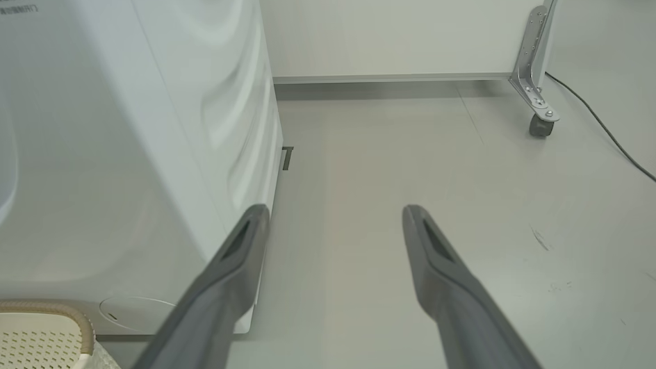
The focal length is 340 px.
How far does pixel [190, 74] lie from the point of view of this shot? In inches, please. Around 12.2 inches.
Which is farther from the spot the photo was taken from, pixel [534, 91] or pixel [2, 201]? Pixel [534, 91].
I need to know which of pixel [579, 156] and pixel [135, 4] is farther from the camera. Pixel [579, 156].
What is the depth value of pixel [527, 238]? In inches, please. Around 22.9 inches.
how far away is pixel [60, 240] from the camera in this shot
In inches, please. Around 11.7 inches.
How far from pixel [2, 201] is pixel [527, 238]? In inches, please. Around 27.4 inches.
